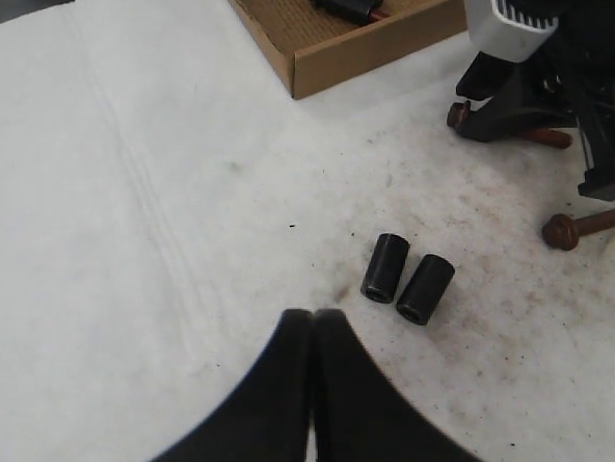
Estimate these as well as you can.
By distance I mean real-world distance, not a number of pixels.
The distance of the spot at pixel [610, 362] from the spot at pixel [482, 376] is about 6.5 cm.
The picture puts the spot at pixel [610, 362] at a depth of 26.3 cm.
The spot at pixel [21, 83] is at a depth of 34.2 cm.
The actual distance between the spot at pixel [399, 147] and the spot at pixel [513, 160] is close to 6.9 cm.
